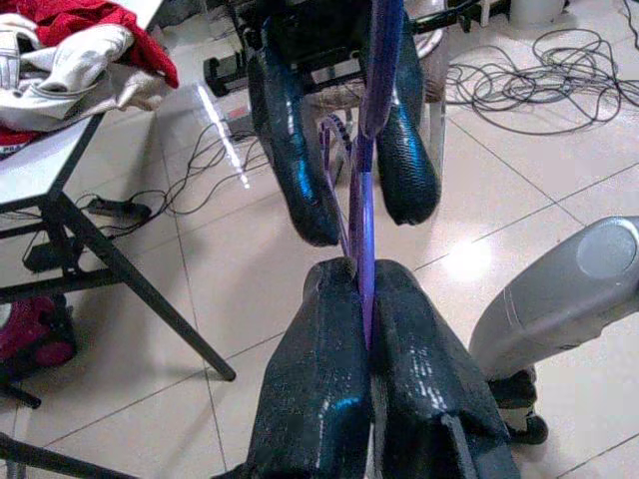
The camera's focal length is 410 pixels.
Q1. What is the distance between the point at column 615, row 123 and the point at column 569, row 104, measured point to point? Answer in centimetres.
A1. 15.1 centimetres

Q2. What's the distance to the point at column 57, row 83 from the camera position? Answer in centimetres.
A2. 56.5 centimetres

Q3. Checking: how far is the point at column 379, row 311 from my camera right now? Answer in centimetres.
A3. 7.4 centimetres

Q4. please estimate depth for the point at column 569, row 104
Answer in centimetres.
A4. 130.9 centimetres

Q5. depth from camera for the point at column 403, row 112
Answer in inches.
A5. 4.2 inches

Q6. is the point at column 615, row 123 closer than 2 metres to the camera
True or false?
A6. true

